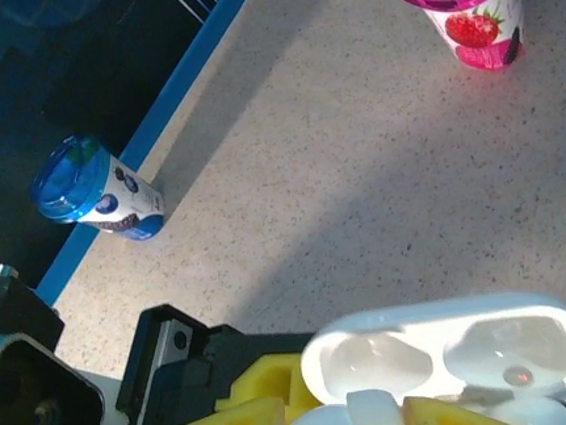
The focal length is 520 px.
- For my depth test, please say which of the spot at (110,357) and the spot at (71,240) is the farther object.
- The spot at (71,240)
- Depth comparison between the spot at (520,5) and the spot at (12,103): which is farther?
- The spot at (12,103)
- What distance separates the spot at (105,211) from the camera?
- 53 cm
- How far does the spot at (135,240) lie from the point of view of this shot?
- 60 cm
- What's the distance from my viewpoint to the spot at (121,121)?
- 72 cm
